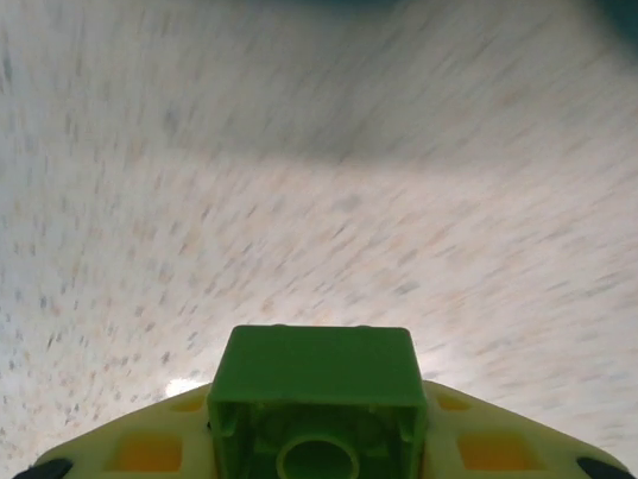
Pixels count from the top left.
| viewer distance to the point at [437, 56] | 16.1 centimeters |
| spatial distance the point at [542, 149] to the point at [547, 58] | 3.1 centimeters |
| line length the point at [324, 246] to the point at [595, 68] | 11.3 centimeters |
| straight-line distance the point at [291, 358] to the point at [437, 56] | 12.9 centimeters |
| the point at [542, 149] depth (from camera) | 16.5 centimeters |
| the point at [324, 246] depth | 17.5 centimeters |
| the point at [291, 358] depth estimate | 7.3 centimeters |
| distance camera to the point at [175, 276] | 17.9 centimeters |
